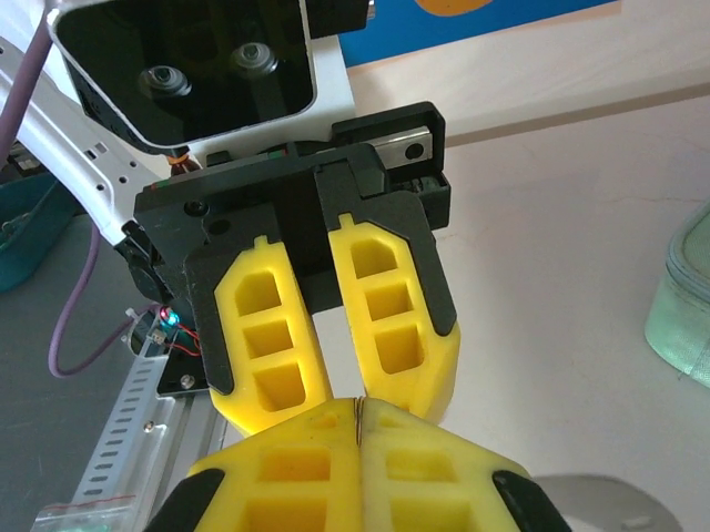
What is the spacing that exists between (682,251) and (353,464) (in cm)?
32.1

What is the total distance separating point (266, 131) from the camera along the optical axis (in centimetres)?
15.4

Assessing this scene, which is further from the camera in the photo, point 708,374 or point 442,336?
point 708,374

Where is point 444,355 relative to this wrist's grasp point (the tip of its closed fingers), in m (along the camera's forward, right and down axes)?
(0.008, 0.020, -0.013)

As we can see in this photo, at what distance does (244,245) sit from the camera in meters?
0.117

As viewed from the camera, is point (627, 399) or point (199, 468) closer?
point (199, 468)

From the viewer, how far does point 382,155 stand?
0.471ft

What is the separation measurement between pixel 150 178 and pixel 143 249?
0.065 meters

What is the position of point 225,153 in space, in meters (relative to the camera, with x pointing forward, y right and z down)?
(0.156, -0.046, -0.040)

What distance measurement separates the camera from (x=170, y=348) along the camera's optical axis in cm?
46.4

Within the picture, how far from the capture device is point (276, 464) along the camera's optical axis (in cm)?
7.2

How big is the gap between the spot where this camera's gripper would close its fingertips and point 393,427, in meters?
0.017

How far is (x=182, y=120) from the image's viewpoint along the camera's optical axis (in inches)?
4.03

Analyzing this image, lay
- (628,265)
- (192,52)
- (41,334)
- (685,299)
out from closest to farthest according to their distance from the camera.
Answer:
1. (192,52)
2. (685,299)
3. (628,265)
4. (41,334)

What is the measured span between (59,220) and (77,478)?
480 mm

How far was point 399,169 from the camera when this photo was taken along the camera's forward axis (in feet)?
0.484

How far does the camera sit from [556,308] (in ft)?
1.278

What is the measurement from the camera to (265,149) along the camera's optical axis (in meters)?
0.155

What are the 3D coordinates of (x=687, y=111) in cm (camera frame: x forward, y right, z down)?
(55.1, 42.7, -19.8)

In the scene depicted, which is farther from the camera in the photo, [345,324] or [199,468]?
[345,324]

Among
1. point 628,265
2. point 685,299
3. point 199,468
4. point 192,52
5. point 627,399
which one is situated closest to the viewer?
point 199,468

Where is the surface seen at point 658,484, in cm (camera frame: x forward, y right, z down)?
(27.7, 19.6, 14.0)

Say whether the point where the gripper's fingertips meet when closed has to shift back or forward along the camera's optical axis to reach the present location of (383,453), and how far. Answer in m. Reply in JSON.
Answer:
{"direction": "back", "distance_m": 0.025}

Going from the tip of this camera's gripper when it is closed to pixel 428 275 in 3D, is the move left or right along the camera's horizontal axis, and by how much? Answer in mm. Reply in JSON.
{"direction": "right", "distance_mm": 18}

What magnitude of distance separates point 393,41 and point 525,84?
0.199 m

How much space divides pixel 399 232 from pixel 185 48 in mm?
64

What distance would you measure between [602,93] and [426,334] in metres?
0.675
